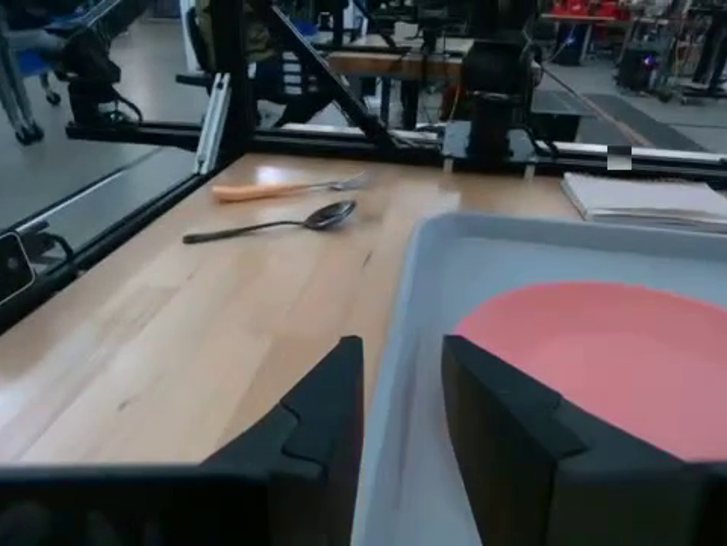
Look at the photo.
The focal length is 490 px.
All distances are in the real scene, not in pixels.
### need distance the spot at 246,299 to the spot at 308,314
55mm

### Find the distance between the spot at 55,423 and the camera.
271mm

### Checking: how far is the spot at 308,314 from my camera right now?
375mm

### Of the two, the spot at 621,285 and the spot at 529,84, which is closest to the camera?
the spot at 621,285

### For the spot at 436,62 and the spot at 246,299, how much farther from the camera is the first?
1519mm

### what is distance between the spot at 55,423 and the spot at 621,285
387mm

